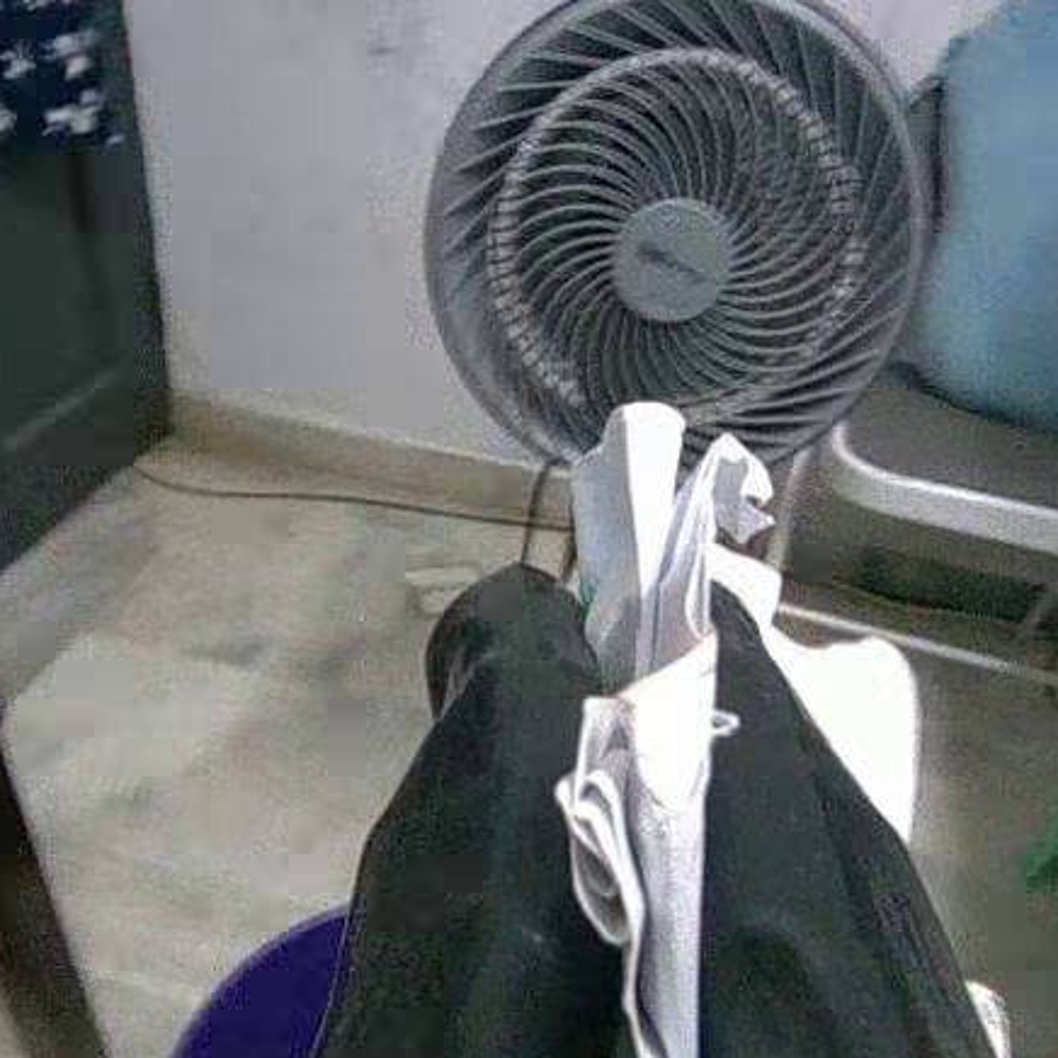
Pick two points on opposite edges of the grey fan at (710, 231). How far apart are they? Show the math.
Actual span ≈ 24.8 cm
Edges: (428, 231), (925, 231)
Span in pixels = 925 - 428 = 497 px
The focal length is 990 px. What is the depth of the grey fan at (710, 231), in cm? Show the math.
Distance = focal length × actual span / span in pixels = 990 × 24.8 / 497 = 49.4 cm
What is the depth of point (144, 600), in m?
1.229
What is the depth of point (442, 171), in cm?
49.6
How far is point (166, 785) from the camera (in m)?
1.014
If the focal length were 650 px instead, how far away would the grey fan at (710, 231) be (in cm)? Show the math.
Distance = focal length × actual span / span in pixels = 650 × 24.8 / 497 = 32.4 cm
